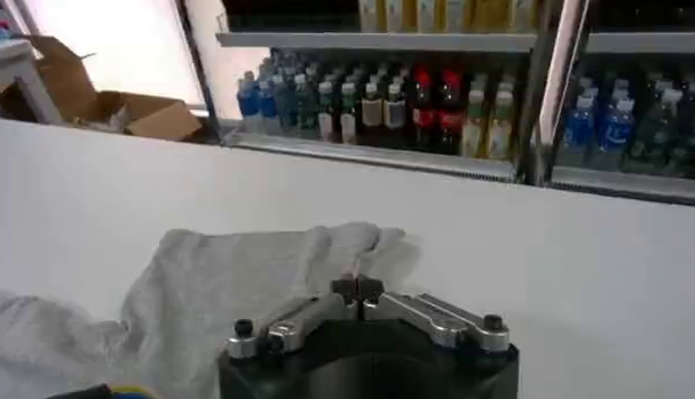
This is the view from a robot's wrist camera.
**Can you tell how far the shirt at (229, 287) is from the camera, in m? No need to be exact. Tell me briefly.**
The shirt at (229, 287) lies at roughly 0.23 m from the camera.

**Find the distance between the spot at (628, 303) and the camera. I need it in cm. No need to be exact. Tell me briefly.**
The range from the camera to the spot at (628, 303) is 19 cm.

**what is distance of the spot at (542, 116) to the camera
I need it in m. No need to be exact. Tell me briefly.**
Looking through the camera, the spot at (542, 116) is about 0.86 m away.

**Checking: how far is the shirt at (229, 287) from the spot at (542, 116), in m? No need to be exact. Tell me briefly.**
Measured in 3D, the distance from the shirt at (229, 287) to the spot at (542, 116) is 0.85 m.

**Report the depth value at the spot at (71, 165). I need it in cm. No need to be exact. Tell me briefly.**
The spot at (71, 165) is at a depth of 40 cm.

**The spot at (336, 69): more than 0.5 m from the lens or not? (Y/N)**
Y

